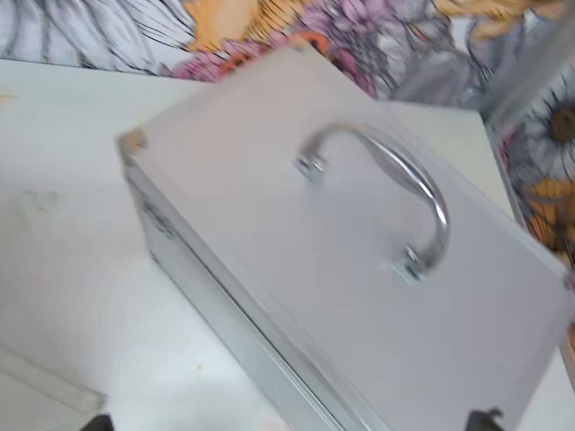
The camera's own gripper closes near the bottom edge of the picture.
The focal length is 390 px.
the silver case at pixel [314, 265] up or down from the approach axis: down
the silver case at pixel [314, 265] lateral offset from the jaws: 13 millimeters right
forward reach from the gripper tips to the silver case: 118 millimeters
